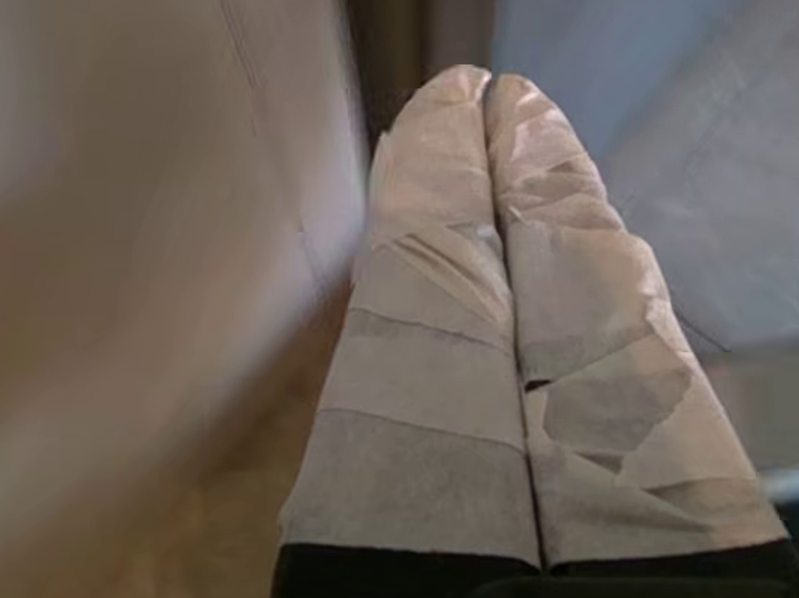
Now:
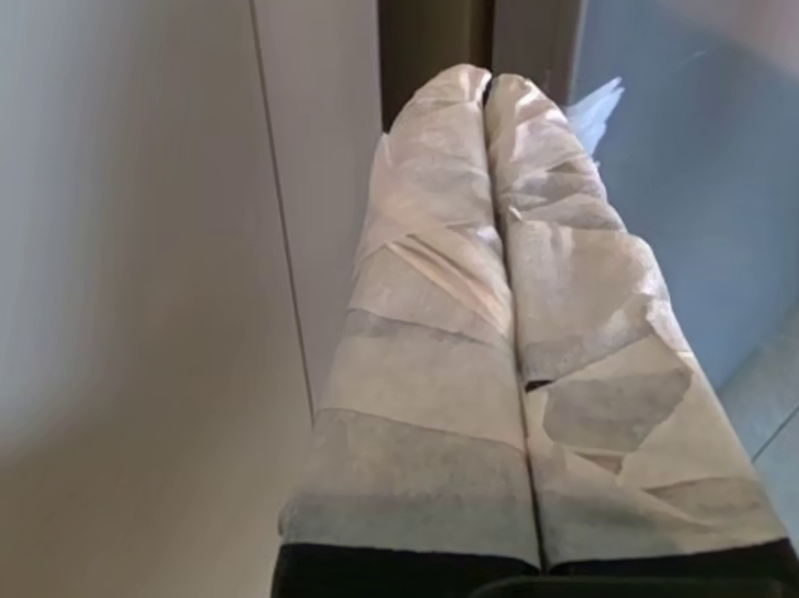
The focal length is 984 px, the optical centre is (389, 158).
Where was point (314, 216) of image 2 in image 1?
out of view
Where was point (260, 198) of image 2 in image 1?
out of view
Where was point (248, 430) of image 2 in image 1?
[206, 160]
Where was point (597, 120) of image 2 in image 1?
out of view
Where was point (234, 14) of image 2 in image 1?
out of view
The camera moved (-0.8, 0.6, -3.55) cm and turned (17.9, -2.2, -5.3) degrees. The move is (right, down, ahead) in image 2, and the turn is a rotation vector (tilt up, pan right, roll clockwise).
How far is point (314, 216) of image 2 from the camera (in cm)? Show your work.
Match in image 1: out of view, so can't triangulate
Estimated depth: about 49.0 cm
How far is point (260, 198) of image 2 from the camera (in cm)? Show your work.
Match in image 1: out of view, so can't triangulate
Estimated depth: about 45.1 cm
